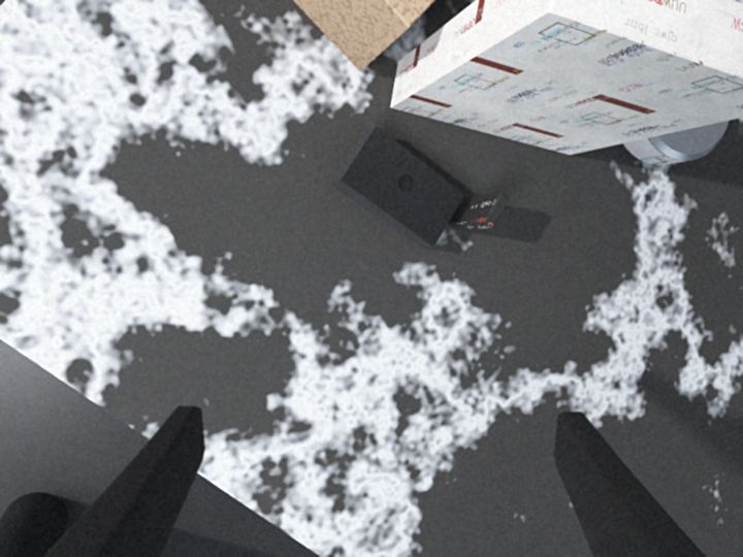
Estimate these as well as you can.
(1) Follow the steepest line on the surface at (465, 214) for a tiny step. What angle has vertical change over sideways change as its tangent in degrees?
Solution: 90
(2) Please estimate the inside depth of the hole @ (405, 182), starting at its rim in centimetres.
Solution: 0.3
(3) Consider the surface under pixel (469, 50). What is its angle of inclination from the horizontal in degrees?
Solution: 90
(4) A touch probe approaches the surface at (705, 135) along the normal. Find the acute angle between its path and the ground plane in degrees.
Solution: 90
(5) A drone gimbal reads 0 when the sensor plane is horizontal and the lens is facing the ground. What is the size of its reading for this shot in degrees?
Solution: 18
